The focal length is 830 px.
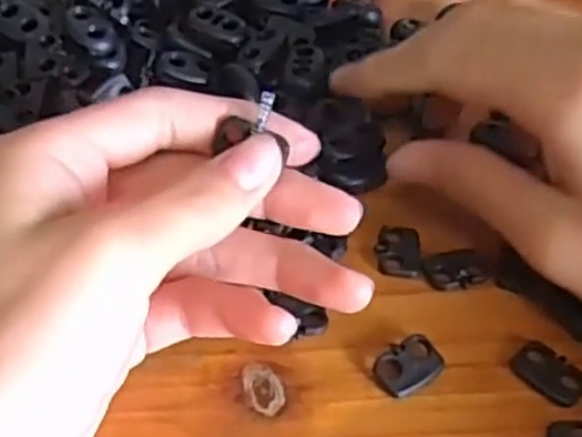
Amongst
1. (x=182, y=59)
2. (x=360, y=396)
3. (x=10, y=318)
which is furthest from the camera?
(x=182, y=59)

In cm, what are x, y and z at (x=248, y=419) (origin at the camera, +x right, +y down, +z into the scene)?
(-1.0, 5.0, 20.4)

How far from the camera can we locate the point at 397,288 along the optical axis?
0.771 feet

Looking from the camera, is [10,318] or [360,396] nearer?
[10,318]

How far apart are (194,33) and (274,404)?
0.139 m

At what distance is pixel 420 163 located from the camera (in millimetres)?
234

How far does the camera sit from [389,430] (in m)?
0.206

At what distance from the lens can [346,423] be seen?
0.207 m

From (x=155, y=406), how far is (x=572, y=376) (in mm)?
108

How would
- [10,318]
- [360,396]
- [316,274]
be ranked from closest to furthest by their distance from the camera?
[10,318] → [316,274] → [360,396]

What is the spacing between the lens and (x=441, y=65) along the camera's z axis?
21.6cm

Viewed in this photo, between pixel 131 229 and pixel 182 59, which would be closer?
pixel 131 229

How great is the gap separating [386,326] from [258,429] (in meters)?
0.046

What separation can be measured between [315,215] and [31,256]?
73mm

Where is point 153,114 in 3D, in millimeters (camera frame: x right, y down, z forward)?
(-33, -25, 195)

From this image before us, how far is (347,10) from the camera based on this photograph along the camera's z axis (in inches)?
11.93

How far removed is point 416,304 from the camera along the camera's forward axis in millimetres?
232

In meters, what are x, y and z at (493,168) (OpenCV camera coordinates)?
(0.053, -0.013, 0.222)

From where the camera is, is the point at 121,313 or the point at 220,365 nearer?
the point at 121,313

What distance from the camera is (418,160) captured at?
23.4 centimetres

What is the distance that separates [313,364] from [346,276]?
3.7 cm

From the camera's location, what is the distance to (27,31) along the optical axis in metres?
0.269
